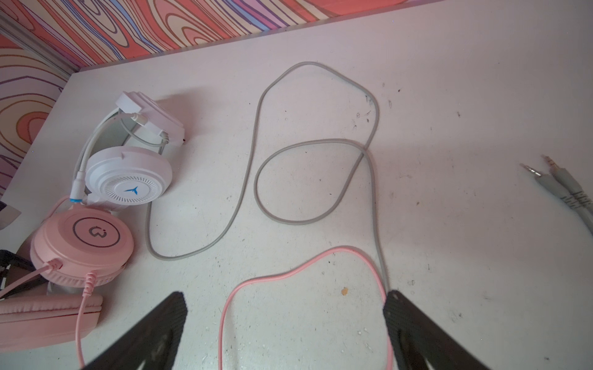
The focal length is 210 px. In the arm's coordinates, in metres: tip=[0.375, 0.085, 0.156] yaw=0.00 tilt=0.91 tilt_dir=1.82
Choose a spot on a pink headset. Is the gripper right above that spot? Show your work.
Pink headset: at (81, 243)
Where the gripper would land: (323, 288)
Gap right in the image: about -0.281 m
Gap up in the image: about 0.049 m
Image right, in the arm's axes = (cos(yaw), sin(yaw)) = (cos(0.00), sin(0.00)) = (1.000, 0.000)
Image up, in the arm's axes = (-sin(yaw), cos(yaw)) = (0.000, 1.000)
Move = gap right * image right + gap up * image up = -0.281 * (1.000, 0.000) + 0.049 * (0.000, 1.000) = (-0.281, 0.049) m
Target = tip + move = (0.375, 0.085) + (-0.281, 0.049) = (0.094, 0.134) m
Length of the move = sqrt((-0.281)^2 + 0.049^2) = 0.285 m
Lined up (within 0.02 m)? 0.285 >= 0.02, so no
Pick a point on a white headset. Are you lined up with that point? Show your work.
White headset: at (128, 179)
Where the gripper would land: (323, 288)
Gap right in the image: about -0.235 m
Gap up in the image: about 0.123 m
Image right, in the arm's axes = (cos(yaw), sin(yaw)) = (cos(0.00), sin(0.00)) = (1.000, 0.000)
Image up, in the arm's axes = (-sin(yaw), cos(yaw)) = (0.000, 1.000)
Move = gap right * image right + gap up * image up = -0.235 * (1.000, 0.000) + 0.123 * (0.000, 1.000) = (-0.235, 0.123) m
Target = tip + move = (0.375, 0.085) + (-0.235, 0.123) = (0.140, 0.208) m
Length of the move = sqrt((-0.235)^2 + 0.123^2) = 0.265 m
Lined up (within 0.02 m)? 0.265 >= 0.02, so no
